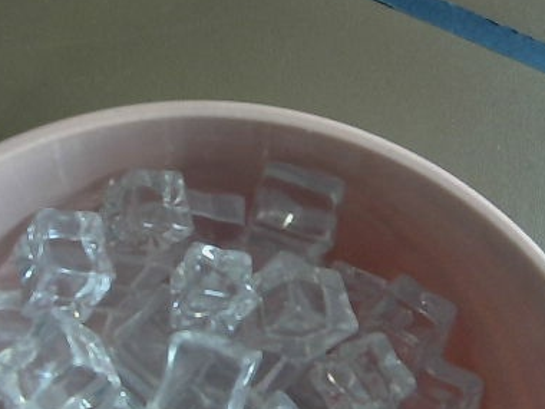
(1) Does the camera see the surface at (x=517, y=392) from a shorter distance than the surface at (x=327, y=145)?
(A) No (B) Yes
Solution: (A)
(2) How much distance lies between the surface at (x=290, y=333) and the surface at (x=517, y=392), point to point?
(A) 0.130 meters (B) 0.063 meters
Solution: (B)
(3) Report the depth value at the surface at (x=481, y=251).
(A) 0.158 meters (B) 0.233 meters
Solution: (A)
